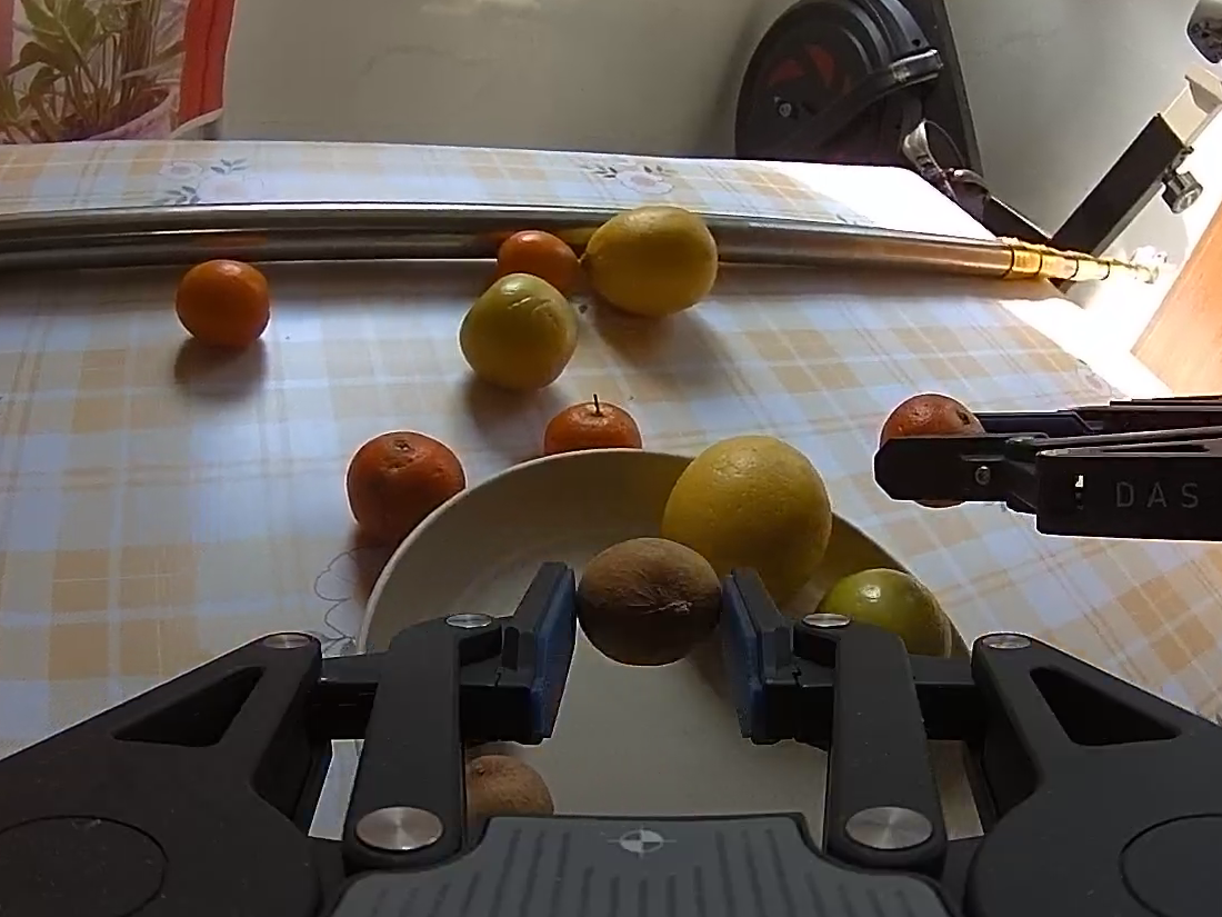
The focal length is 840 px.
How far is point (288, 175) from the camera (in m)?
0.44
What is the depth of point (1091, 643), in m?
0.31
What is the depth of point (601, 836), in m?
0.06
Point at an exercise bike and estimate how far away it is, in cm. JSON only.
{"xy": [893, 81], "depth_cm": 119.5}
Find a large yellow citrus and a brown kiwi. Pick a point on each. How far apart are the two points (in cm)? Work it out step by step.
Large yellow citrus: pixel (745, 515), depth ≈ 24.8 cm
Brown kiwi: pixel (651, 598), depth ≈ 14.0 cm
Difference in the image plane ≈ 2.9 cm
Depth difference = 24.8 - 14.0 = 10.8 cm
Straight-line distance = √(difference in the image plane² + depth difference²) = √(2.9² + 10.8²) = 11.2 cm
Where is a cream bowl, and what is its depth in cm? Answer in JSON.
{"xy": [482, 537], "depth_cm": 25.8}
